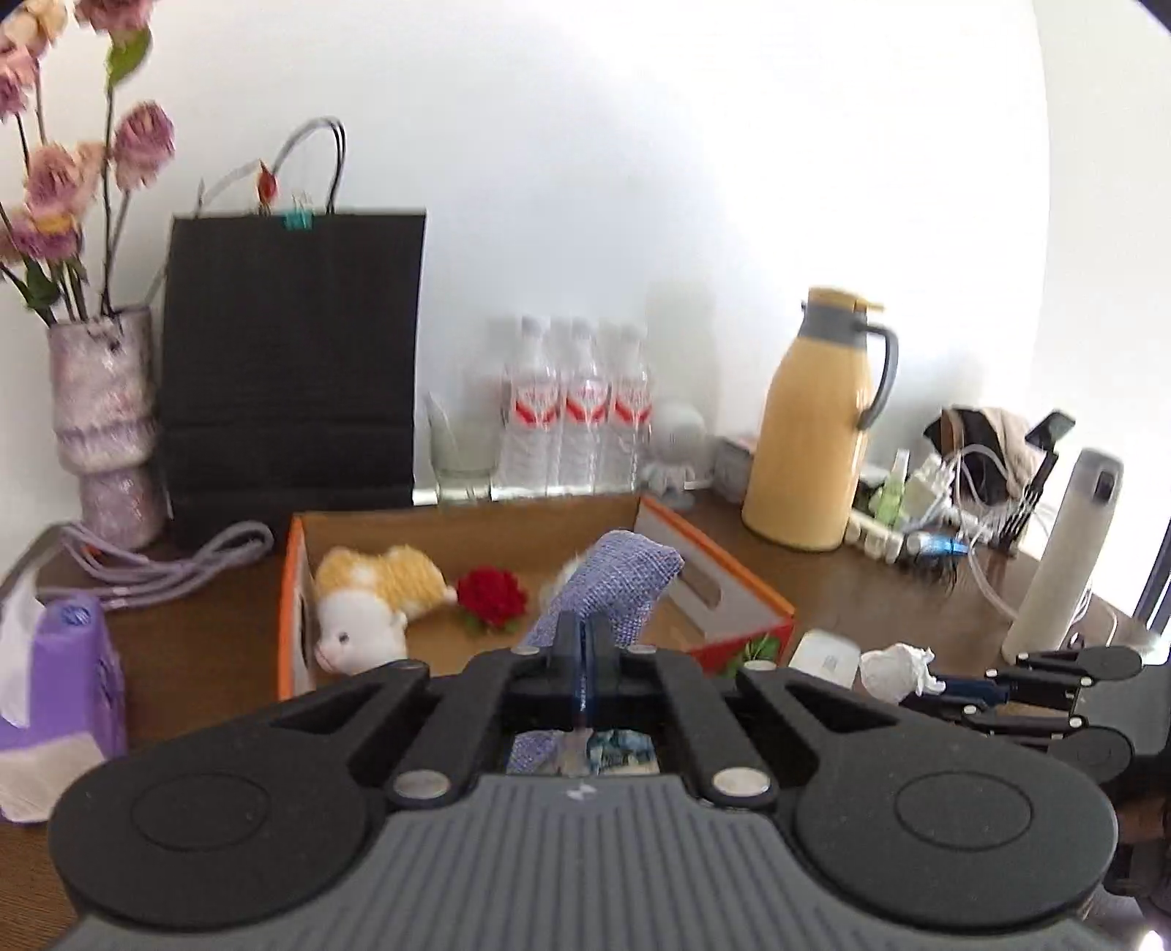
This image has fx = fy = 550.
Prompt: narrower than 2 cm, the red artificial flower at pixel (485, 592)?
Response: no

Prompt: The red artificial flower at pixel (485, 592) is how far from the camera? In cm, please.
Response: 42.5 cm

